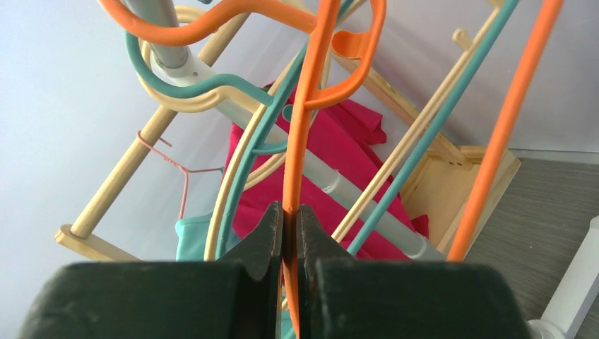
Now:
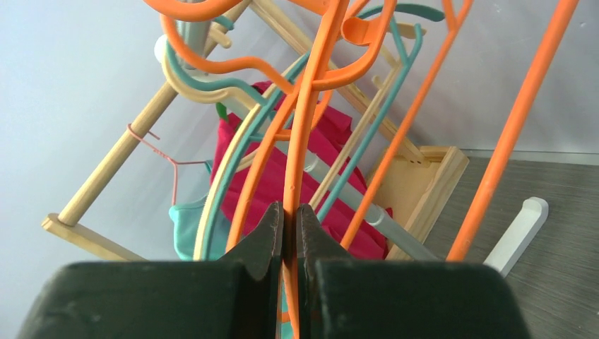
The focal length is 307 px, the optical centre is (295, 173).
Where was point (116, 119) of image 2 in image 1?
[129, 125]
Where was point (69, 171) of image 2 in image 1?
[88, 179]
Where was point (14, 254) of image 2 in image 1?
[40, 261]
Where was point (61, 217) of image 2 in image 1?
[73, 229]
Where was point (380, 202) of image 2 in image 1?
[414, 208]
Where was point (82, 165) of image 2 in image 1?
[101, 172]
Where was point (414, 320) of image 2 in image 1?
on the gripper
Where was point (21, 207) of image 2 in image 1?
[45, 215]
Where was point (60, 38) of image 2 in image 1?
[75, 44]
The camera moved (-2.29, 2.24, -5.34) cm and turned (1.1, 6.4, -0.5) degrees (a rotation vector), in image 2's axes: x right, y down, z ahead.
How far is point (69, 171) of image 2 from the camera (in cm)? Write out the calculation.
Same point in image 1: (88, 179)
Lens distortion: small
Corrected for the turn = (88, 179) rotated by (-1.1, -6.4, 0.5) degrees = (34, 184)
Disparity in x = 34 - 69 = -35 px
Pixels from centre = 34 - 295 = -261 px
Depth = (focal length * move right - pixels from centre * move ahead) / disparity = (307 * (-2.29) - (-261) * (-5.34)) / (-35) = (-703.03 - 1393.74) / (-35) = -2096.77 / (-35) = 59.9 cm
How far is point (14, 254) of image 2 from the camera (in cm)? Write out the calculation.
Same point in image 1: (40, 261)
Lens distortion: small
Corrected for the turn = (40, 261) rotated by (-1.1, -6.4, 0.5) degrees = (-27, 275)
Disparity in x = -27 - 14 = -41 px
Pixels from centre = -27 - 295 = -322 px
Depth = (focal length * move right - pixels from centre * move ahead) / disparity = (307 * (-2.29) - (-322) * (-5.34)) / (-41) = (-703.03 - 1719.48) / (-41) = -2422.51 / (-41) = 59.1 cm
